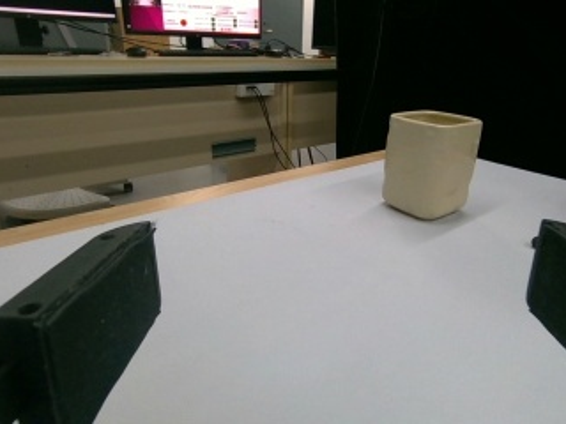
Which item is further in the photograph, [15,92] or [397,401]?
[15,92]

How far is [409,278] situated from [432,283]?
1.9cm

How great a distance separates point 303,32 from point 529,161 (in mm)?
2318

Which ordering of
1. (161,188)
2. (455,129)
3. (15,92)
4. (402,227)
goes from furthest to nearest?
(161,188) → (15,92) → (402,227) → (455,129)

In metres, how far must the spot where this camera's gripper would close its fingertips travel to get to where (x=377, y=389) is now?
0.145

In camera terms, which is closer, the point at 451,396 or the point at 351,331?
the point at 451,396

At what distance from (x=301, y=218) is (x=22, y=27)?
1637mm

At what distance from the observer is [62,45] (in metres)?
1.835

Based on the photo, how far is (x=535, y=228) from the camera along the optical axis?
0.407m

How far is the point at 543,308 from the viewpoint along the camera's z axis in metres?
0.082

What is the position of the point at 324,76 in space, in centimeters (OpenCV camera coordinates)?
(16.7, -53.8, 151.8)

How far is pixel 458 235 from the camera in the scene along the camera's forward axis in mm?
392

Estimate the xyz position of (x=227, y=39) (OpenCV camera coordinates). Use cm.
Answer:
(-26.1, -81.5, 182.3)

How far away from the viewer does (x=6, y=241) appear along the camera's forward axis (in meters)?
0.418

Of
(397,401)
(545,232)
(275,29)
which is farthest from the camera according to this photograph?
(275,29)

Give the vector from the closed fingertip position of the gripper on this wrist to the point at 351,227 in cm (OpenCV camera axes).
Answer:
(5.9, 0.9, 30.0)

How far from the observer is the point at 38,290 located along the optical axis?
0.063 metres

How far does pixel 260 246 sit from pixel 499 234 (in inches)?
9.93

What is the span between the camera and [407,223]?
0.419 metres

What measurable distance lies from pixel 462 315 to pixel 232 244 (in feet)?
0.691

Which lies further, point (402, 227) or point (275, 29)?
point (275, 29)

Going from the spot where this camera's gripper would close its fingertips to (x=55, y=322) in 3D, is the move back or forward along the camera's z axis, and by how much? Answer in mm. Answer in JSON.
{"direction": "back", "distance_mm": 55}

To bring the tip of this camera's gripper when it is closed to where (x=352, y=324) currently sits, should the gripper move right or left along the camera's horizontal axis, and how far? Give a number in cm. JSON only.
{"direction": "right", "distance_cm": 3.4}

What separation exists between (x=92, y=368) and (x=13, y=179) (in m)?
1.454

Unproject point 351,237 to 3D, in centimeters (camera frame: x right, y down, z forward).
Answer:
(7.0, 2.6, 39.0)

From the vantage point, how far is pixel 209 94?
150.8 centimetres

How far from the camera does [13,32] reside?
5.547ft
